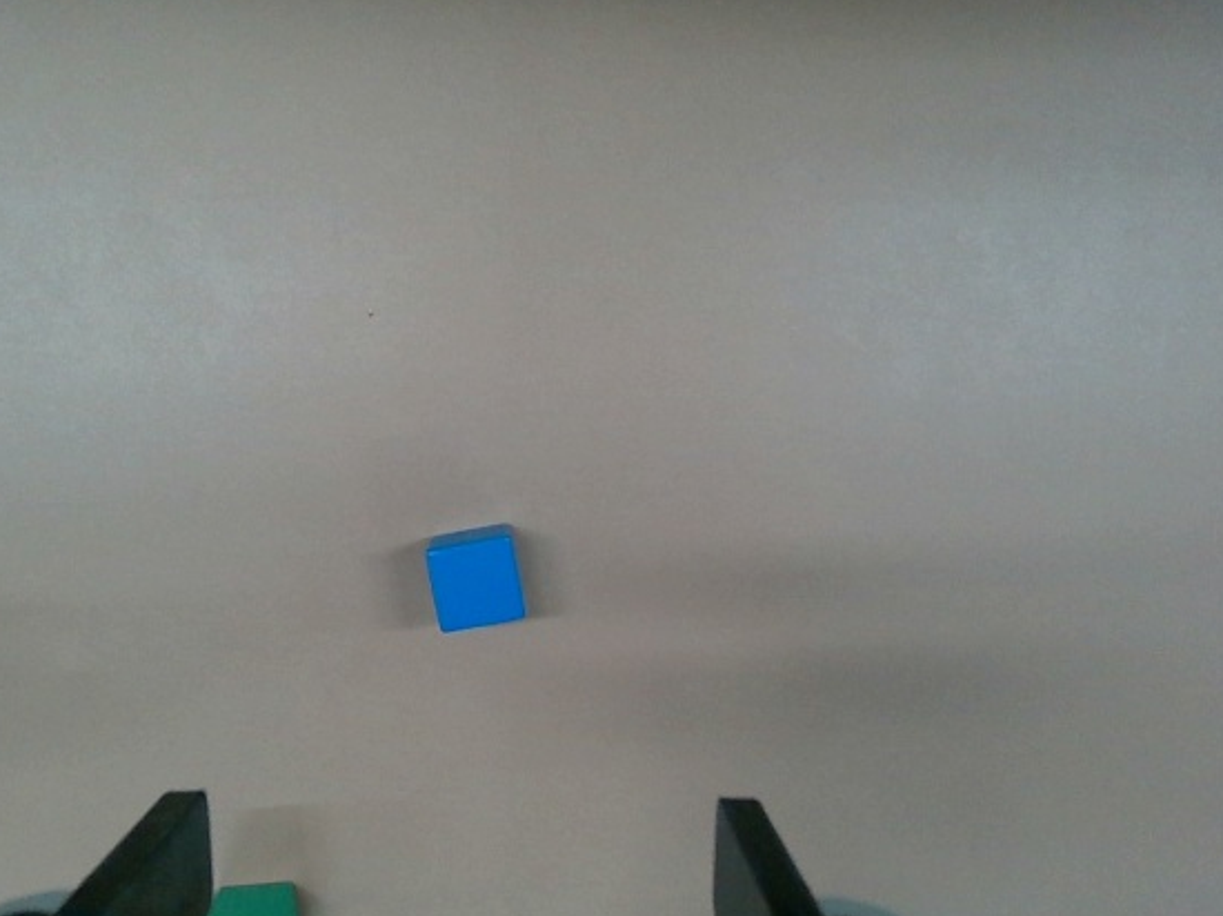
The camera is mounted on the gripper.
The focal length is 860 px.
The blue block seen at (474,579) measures 49 mm across.
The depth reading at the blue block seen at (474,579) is 493 mm.
